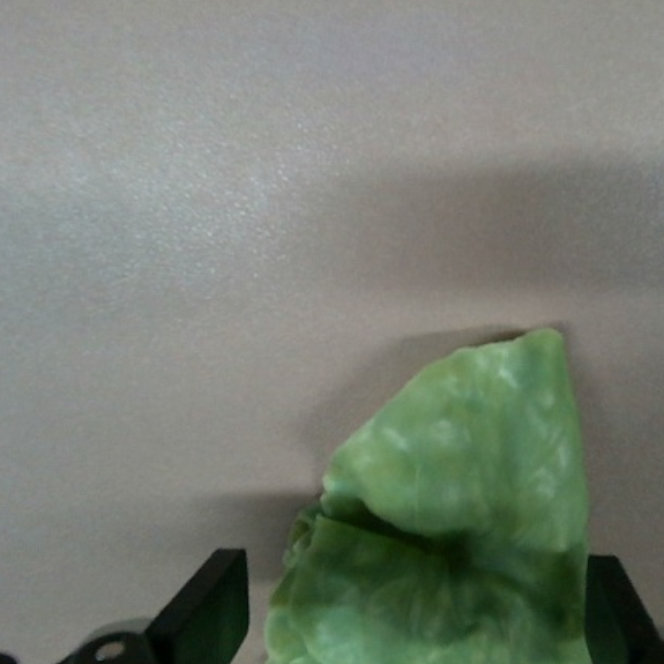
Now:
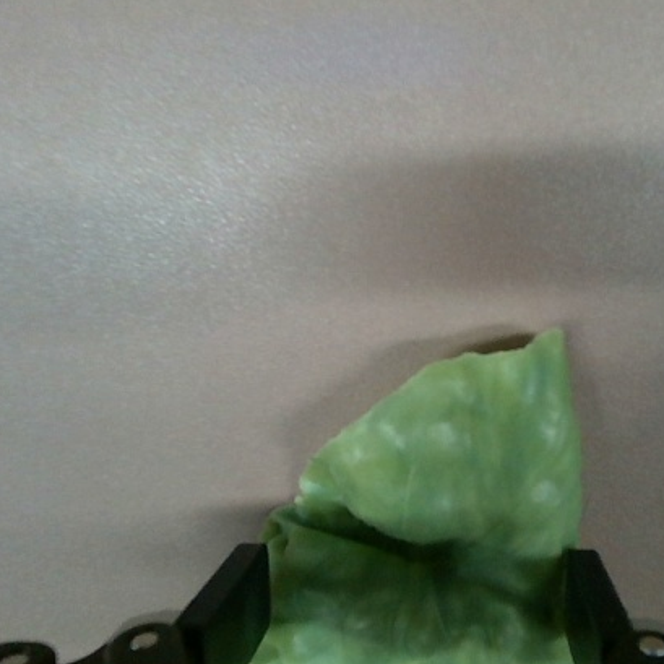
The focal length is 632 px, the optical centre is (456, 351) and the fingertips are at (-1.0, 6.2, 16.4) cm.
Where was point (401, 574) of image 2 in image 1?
[418, 563]
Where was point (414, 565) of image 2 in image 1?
[431, 556]
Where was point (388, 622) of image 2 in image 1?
[405, 608]
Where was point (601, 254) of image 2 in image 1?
[618, 267]
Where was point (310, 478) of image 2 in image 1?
[332, 476]
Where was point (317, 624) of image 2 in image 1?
[339, 611]
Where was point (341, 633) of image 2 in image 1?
[362, 620]
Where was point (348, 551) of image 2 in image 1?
[369, 541]
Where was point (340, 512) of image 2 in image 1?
[358, 507]
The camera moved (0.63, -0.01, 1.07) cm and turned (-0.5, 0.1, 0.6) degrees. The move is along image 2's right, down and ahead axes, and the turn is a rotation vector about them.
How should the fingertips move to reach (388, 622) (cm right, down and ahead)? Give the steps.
Same point in image 1: (405, 608)
Lens distortion: small
Without the rotation = (405, 608) rotated by (0.5, -0.1, -0.6) degrees = (407, 602)
Shift in y = 602 - 622 = -20 px
Pixels from centre = 602 - 351 = 251 px
Depth = (focal length * move down - pixels from centre * move ahead) / shift = (632 * (-0.01) - 251 * 1.07) / (-20) = (-6.32 - 268.57) / (-20) = -274.89 / (-20) = 13.7 cm
Right of the camera = (x - centre x) * depth / focal length = (388 - 456) * 13.7 / 632 = -1.5 cm
Down from the camera = (y - centre y) * depth / focal length = (622 - 351) * 13.7 / 632 = 5.9 cm
From the fingertips = (right, down, depth) - fingertips = (-1.5, 5.9, 13.7) - (-1.0, 6.2, 16.4) = (-0.5, -0.3, -2.7) cm
Between the fingers? maybe
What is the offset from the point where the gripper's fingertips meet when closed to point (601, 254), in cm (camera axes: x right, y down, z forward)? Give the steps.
Same point in image 1: (618, 267)
Lens distortion: small, but there's too little parallax to triangulate reliably
Depth ~ 15.0 cm
Right of the camera = (x - centre x) * depth / focal length = (601 - 456) * 15.0 / 632 = 3.4 cm
Down from the camera = (y - centre y) * depth / focal length = (254 - 351) * 15.0 / 632 = -2.3 cm
From the fingertips = (right, down, depth) - fingertips = (3.4, -2.3, 15.0) - (-1.0, 6.2, 16.4) = (4.4, -8.5, -1.4) cm
Between the fingers? no
